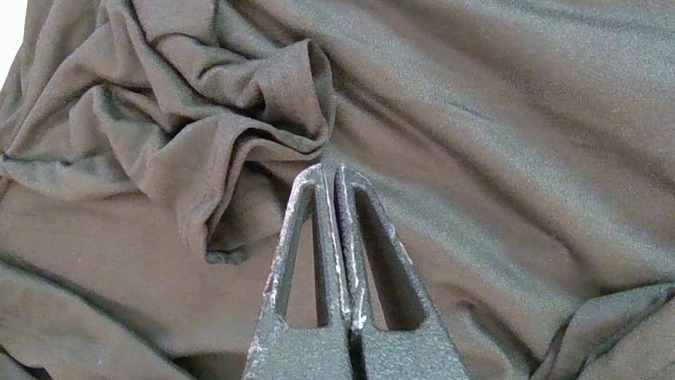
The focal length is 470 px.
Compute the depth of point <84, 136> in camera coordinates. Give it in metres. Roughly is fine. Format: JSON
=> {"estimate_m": 0.22}
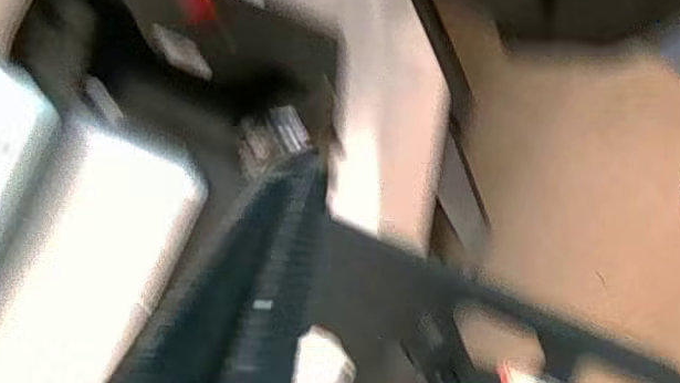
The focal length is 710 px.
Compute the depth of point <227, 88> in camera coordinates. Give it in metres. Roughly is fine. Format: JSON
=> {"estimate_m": 0.63}
